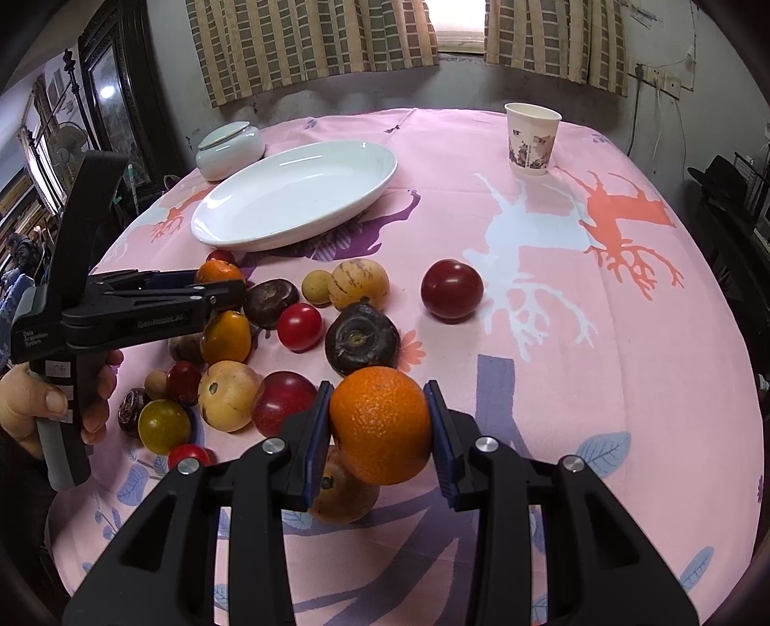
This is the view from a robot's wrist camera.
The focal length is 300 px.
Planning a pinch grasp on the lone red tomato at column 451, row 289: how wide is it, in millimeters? 40 mm.
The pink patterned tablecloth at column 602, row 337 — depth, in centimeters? 16.1 cm.
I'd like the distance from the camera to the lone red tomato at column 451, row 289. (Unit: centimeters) 17.7 cm.
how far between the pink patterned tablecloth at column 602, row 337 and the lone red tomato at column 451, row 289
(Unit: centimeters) 11.3 cm.
